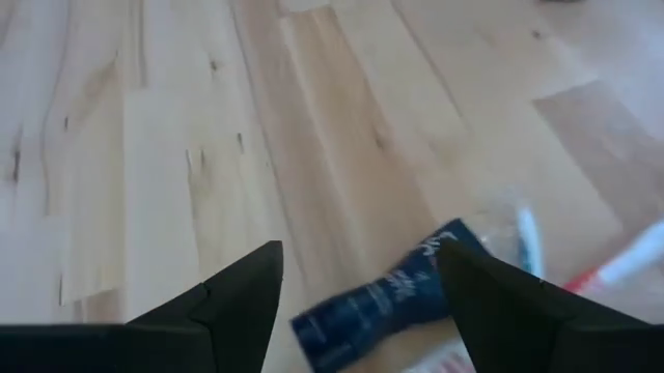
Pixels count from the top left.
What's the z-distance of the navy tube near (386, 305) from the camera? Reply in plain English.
Around 5.6 in.
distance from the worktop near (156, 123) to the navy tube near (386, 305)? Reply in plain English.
Close to 7.9 in.
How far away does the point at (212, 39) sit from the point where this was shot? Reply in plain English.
About 10.6 in.
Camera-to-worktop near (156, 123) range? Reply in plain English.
Estimated at 9.4 in.
